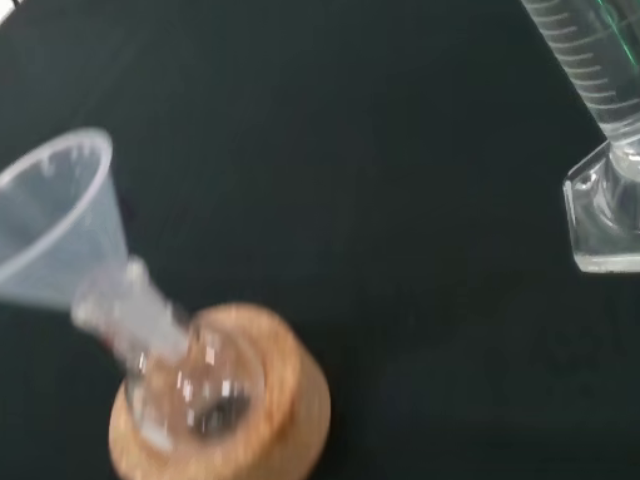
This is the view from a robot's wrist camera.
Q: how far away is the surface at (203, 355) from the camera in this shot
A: approximately 263 mm
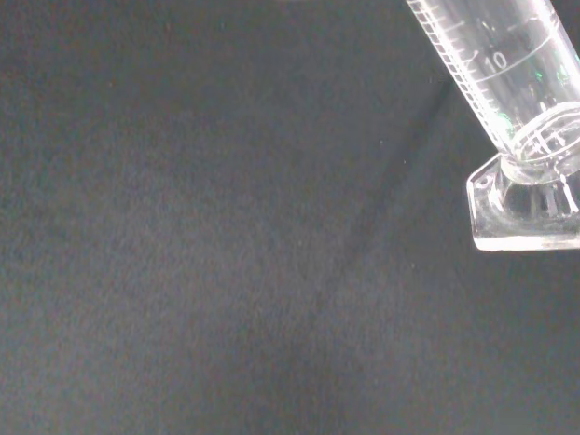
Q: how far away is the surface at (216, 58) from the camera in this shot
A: approximately 268 mm
